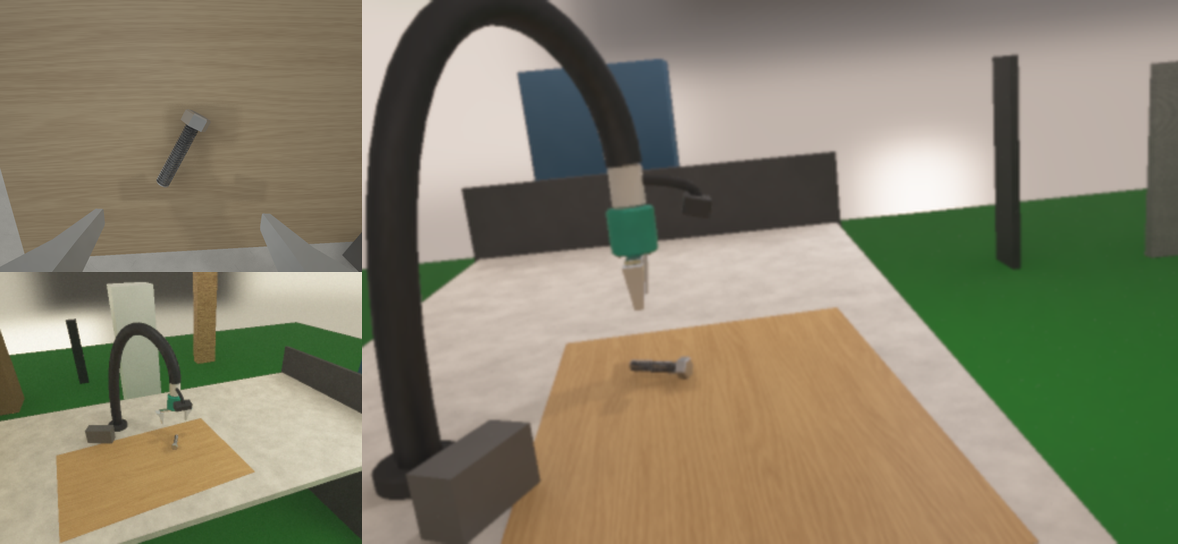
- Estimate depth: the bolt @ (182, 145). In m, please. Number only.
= 0.195
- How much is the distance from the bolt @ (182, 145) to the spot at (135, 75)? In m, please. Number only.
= 0.084
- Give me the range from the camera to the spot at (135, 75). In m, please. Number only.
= 0.193
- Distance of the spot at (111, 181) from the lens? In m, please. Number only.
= 0.221
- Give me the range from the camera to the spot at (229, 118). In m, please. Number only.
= 0.209
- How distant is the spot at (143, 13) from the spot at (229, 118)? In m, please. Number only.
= 0.132
